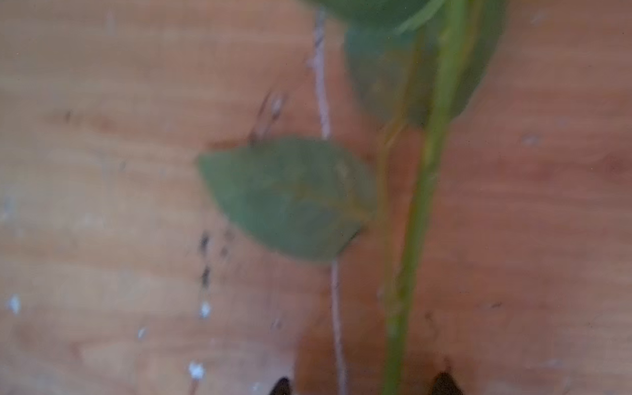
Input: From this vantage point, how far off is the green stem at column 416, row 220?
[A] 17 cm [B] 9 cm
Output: [B]
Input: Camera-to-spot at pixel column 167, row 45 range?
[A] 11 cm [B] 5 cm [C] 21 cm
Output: [A]
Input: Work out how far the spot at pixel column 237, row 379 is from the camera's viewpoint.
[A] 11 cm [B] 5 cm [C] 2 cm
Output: [A]
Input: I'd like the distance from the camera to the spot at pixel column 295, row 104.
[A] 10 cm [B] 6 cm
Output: [A]
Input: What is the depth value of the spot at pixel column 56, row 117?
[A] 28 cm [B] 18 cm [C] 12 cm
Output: [C]
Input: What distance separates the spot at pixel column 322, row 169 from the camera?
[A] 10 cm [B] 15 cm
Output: [A]
